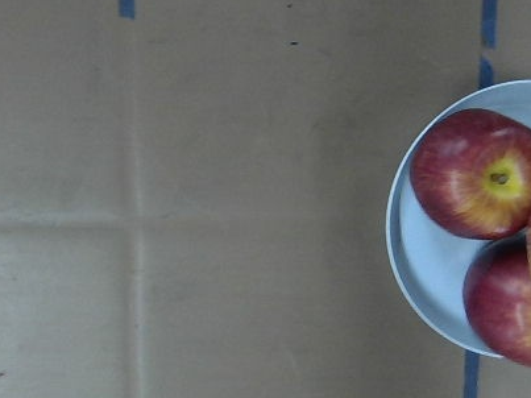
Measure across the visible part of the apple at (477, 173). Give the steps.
Real size ≈ 7.0 cm
Edge pixels: (449, 231), (506, 117)
Apparent size = √((506 - 449)² + (231 - 117)²) = 127 px
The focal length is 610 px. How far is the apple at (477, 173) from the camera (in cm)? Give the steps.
Distance = focal length · real size / apparent size = 610 · 7.0 / 127 = 33.6 cm
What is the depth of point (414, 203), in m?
0.40
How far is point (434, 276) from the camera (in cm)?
40.7
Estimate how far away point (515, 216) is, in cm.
33.7
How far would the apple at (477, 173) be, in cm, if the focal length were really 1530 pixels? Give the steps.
Distance = focal length · real size / apparent size = 1530 · 7.0 / 127 = 84.3 cm
